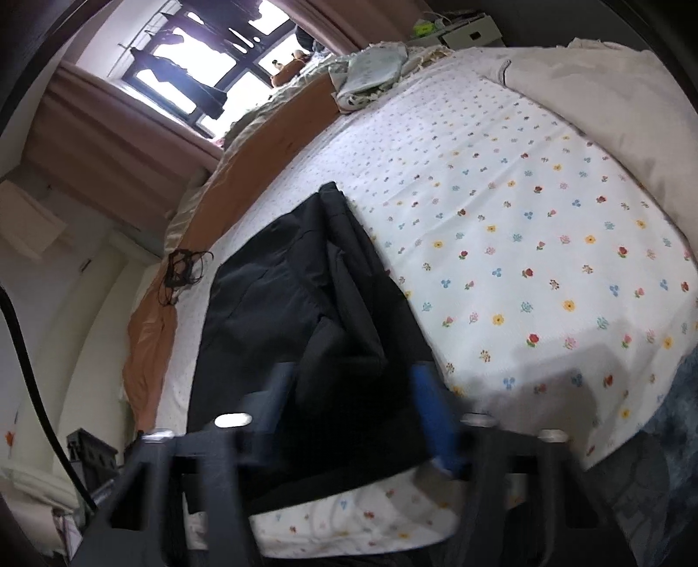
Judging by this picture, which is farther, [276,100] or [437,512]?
[276,100]

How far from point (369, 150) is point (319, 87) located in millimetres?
542

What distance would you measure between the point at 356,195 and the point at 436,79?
1.124 feet

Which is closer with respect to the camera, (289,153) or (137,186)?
(289,153)

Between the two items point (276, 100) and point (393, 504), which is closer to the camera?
point (393, 504)

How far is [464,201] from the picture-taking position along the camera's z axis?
205 millimetres

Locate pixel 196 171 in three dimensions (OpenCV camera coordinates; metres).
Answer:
(-0.945, -0.786, 1.288)

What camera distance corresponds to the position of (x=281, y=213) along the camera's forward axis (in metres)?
0.53

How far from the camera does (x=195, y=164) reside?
1.25 m

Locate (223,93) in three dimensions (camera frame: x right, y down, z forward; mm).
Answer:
(-914, -1471, 1314)

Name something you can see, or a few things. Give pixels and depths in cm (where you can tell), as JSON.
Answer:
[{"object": "flower-printed sheet", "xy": [523, 227], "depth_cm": 15.7}, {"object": "beige blanket", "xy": [611, 96]}, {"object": "curtained window", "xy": [209, 65]}]

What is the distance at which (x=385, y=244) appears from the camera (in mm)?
245

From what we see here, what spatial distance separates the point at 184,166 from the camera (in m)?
1.24

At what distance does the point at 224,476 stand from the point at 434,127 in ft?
1.27

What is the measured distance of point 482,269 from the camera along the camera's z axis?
0.551 ft

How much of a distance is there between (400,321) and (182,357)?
650 millimetres

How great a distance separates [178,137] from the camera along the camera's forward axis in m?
1.08

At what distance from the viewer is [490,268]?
0.16m
